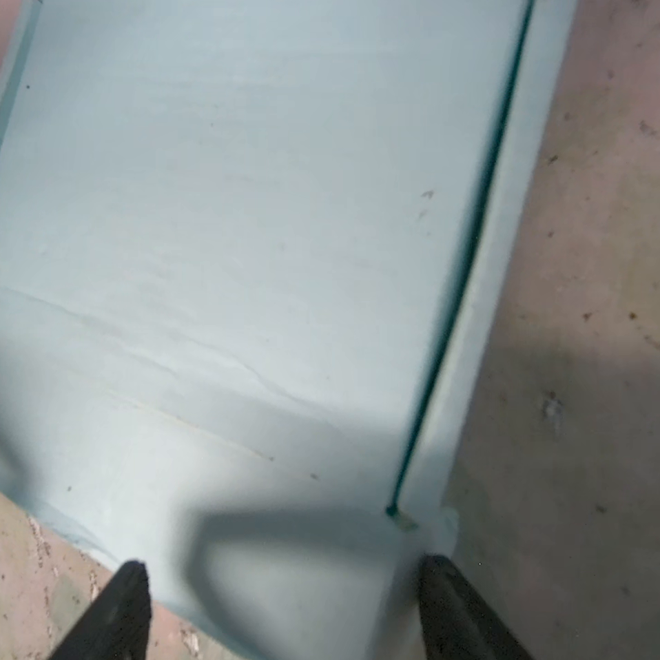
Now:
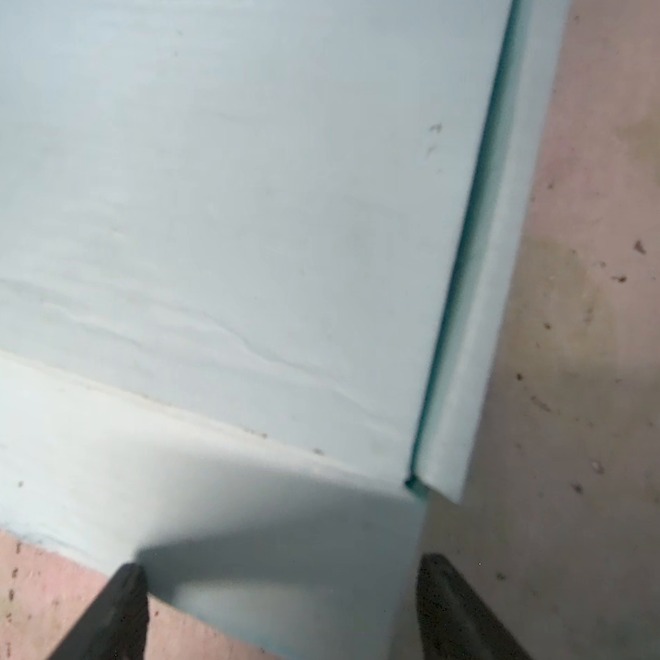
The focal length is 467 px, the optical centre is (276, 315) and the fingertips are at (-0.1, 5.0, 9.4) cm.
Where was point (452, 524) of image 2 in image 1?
[551, 457]
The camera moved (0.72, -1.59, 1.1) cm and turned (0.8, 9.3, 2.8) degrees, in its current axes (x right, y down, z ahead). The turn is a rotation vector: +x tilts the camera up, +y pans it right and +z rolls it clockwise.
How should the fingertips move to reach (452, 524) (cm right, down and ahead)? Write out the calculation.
Match in image 1: (551, 457)
Lens distortion: small
Corrected for the turn = (551, 457) rotated by (-0.8, -9.3, -2.8) degrees = (464, 442)
Shift in y = 442 - 524 = -82 px
Pixels from centre = 442 - 315 = 127 px
Depth = (focal length · move down - pixels from centre · move ahead) / shift = (467 · (-1.59) - 127 · 1.1) / (-82) = (-742.53 - 139.7) / (-82) = -882.23 / (-82) = 10.8 cm
Right of the camera ≈ 4.0 cm
Down from the camera ≈ 4.5 cm
From the fingertips = (right, down, depth) - fingertips = (4.0, 4.5, 10.8) - (-0.1, 5.0, 9.4) = (4.1, -0.5, 1.4) cm
Between the fingers? maybe
